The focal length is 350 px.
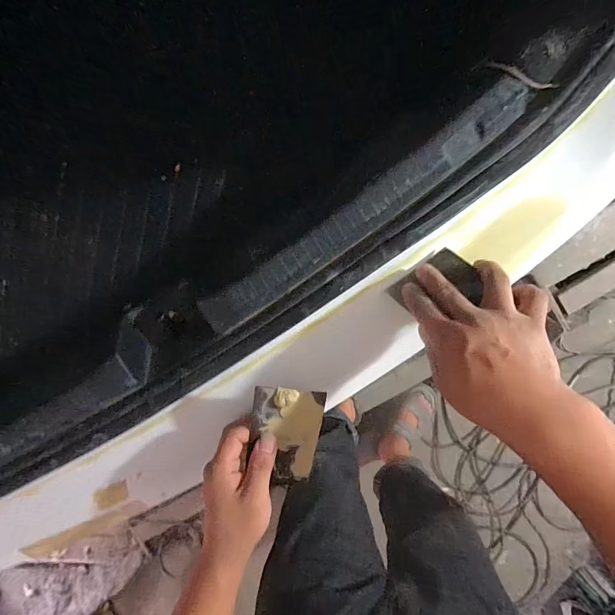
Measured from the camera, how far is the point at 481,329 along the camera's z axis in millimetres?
262

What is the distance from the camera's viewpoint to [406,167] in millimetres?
312

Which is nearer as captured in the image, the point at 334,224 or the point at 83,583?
the point at 334,224

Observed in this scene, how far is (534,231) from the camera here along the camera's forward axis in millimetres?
361

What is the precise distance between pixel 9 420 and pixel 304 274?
36.8 centimetres

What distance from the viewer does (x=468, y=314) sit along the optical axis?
27.3 centimetres

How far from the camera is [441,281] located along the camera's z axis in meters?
0.311

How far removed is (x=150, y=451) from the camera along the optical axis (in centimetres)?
41.8

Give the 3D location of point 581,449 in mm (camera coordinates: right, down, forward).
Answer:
(163, 85, 209)

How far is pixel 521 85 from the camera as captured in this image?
0.299 metres

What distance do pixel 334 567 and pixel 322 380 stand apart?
0.825ft

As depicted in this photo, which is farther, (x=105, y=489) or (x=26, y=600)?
(x=26, y=600)

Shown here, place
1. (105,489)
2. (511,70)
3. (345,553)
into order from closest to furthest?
(511,70) < (105,489) < (345,553)

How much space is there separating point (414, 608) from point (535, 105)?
552 mm

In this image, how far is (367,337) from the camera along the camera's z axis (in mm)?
392

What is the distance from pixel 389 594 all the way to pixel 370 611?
3.8 cm

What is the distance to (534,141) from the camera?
0.313 m

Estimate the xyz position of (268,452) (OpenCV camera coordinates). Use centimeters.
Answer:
(-3.8, 14.2, 34.2)

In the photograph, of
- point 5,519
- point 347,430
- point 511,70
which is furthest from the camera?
point 347,430

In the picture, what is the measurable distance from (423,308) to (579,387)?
101.1cm

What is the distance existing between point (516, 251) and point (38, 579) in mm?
1658

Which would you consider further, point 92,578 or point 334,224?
point 92,578

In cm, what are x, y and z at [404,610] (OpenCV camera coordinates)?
(11.5, 35.9, 41.6)
